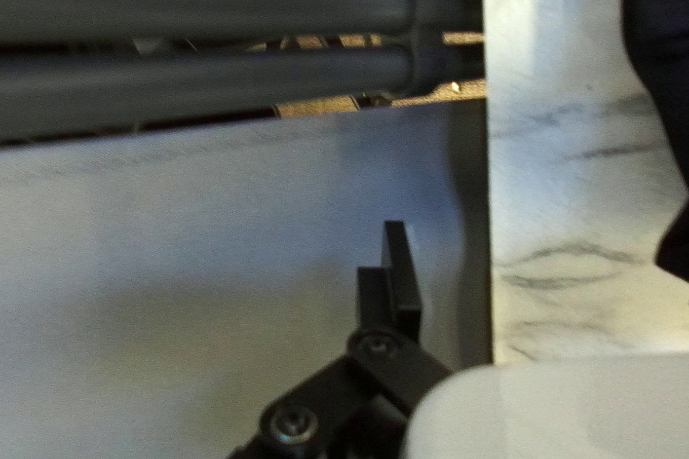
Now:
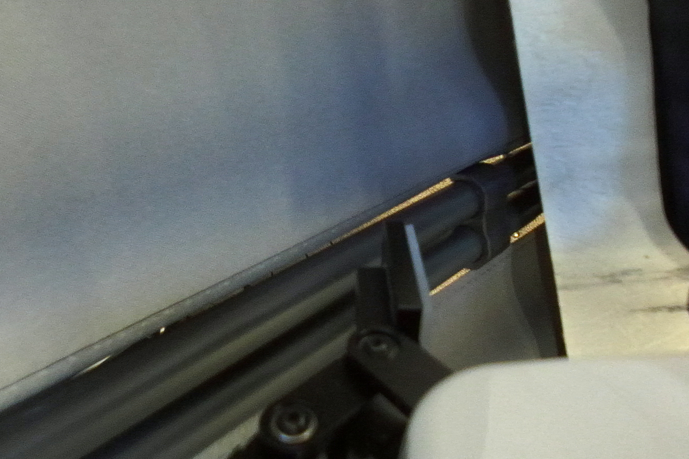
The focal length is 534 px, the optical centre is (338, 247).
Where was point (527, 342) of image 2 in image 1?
[449, 211]
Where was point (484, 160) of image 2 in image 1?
out of view
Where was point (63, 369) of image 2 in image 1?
out of view
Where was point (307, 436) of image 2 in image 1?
on the gripper
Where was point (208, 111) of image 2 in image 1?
out of view
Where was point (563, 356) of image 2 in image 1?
[485, 224]
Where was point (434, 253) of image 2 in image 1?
[348, 52]
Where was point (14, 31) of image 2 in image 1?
out of view
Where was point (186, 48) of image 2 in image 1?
out of view
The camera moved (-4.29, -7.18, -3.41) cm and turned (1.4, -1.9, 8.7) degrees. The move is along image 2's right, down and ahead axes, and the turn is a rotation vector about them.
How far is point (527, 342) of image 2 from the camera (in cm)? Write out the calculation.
Same point in image 1: (449, 211)
Lens distortion: small
With the camera's turn undone = (449, 211) rotated by (-1.4, 1.9, -8.7) degrees = (462, 206)
Parallax in y = 206 - 342 = -136 px
Pixels from centre = 206 - 247 = -41 px
Depth = (focal length · move down - pixels from centre · move ahead) / parallax = (534 · (-7.18) - (-41) · (-3.41)) / (-136) = (-3834.12 - 139.81) / (-136) = -3973.93 / (-136) = 29.2 cm
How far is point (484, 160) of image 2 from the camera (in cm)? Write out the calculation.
Same point in image 1: out of view, so can't triangulate
Estimated depth ≈ 26.0 cm
